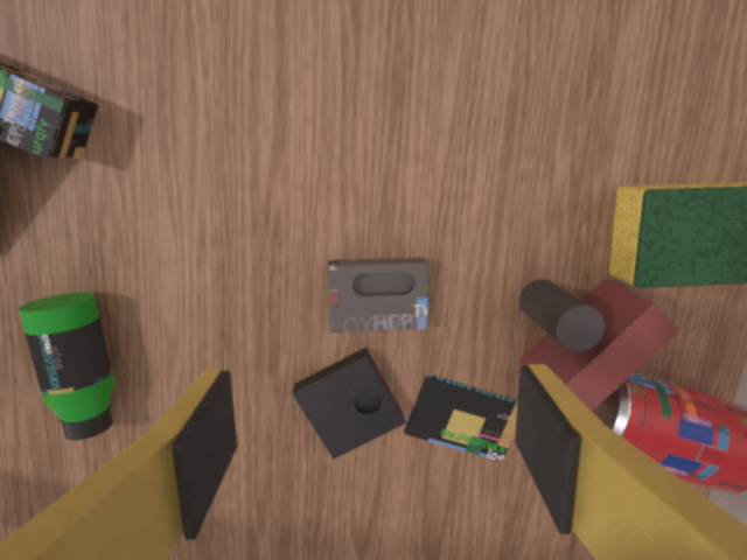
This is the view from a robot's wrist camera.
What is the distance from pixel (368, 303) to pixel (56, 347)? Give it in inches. 7.8
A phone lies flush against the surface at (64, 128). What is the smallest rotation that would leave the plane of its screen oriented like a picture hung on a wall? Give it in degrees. 0
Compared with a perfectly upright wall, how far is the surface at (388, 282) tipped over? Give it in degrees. 90
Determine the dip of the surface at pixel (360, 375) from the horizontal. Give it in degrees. 0
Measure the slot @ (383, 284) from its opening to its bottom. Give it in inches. 0.3
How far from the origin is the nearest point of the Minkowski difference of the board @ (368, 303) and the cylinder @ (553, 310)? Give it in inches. 2.8
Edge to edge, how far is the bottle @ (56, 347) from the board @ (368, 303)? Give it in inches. 6.0
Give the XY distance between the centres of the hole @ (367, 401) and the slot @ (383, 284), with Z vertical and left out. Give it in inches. 3.5
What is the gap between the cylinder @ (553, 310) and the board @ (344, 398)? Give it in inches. 4.5
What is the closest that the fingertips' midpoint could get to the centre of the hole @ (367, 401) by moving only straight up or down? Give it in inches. 4.6
